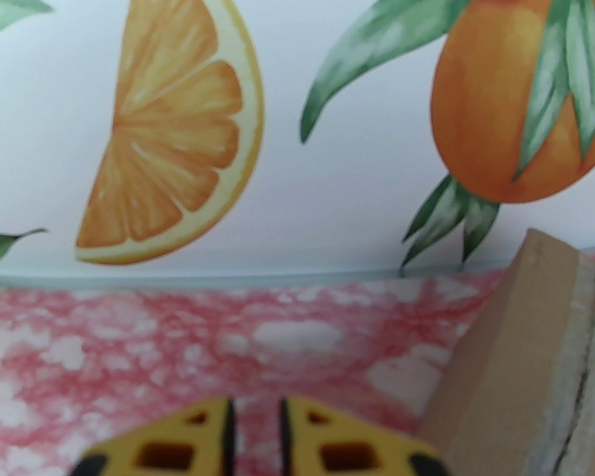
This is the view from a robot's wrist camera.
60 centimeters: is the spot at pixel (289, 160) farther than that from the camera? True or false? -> False.
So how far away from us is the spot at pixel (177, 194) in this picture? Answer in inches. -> 15.0 inches.
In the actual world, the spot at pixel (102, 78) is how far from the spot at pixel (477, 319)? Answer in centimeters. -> My estimate is 36.8 centimeters.
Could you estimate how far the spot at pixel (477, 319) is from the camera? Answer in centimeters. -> 32.5 centimeters.
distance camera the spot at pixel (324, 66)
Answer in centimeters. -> 30.0 centimeters.
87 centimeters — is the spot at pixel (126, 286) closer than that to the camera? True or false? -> True.
